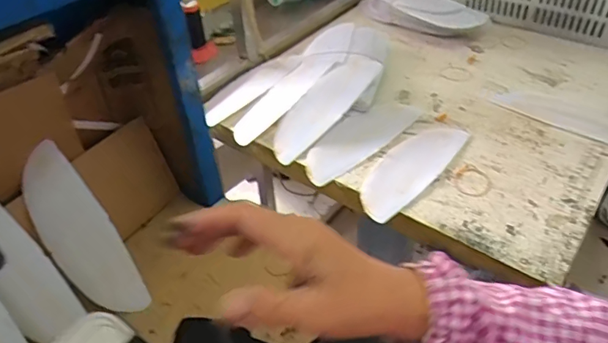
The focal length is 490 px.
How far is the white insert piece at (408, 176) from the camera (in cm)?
62.5
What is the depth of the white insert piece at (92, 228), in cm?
55.3
